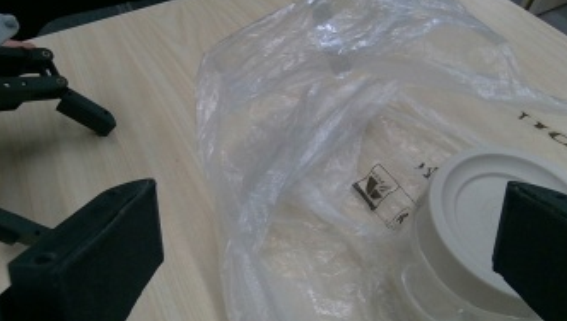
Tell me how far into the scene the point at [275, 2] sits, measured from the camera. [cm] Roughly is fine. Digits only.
41
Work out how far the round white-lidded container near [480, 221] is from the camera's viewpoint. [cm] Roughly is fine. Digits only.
17
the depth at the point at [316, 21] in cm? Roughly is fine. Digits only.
18
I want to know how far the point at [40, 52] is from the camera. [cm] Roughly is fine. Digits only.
27
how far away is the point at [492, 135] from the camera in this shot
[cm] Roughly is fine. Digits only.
29
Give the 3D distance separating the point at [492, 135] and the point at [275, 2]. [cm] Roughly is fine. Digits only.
26
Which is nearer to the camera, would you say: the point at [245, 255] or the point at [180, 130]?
point at [245, 255]
